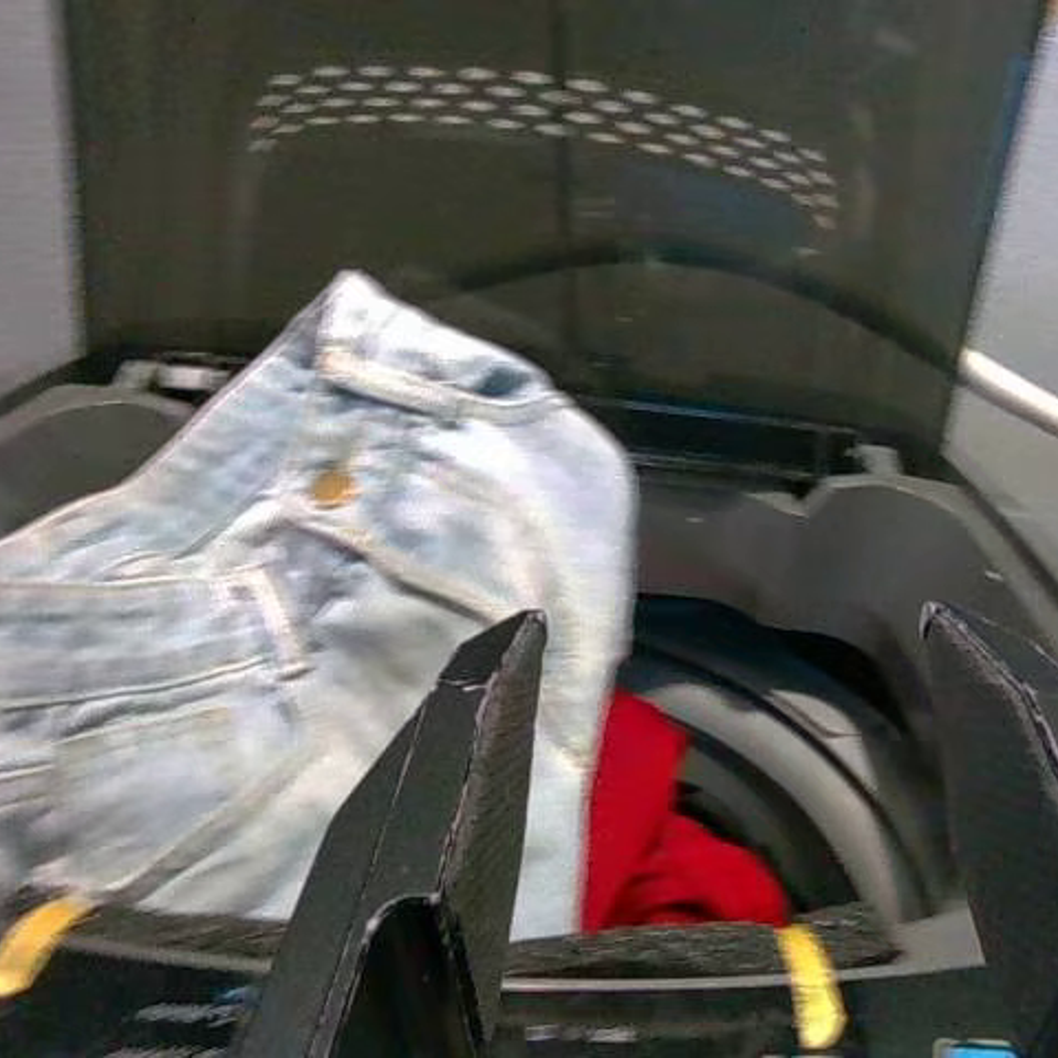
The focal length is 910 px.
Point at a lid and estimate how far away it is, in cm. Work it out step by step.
Pixel: (715, 208)
Endpoints: (84, 223), (988, 223)
Size in the image = 988 - 84 = 904 px
Real size ≈ 41.7 cm
Depth = focal length · real size / size in the image = 910 · 41.7 / 904 = 42.0 cm
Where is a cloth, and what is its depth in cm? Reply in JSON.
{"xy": [162, 677], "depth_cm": 30.9}
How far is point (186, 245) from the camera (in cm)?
41.7
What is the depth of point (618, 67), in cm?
40.0
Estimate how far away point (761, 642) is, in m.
0.502
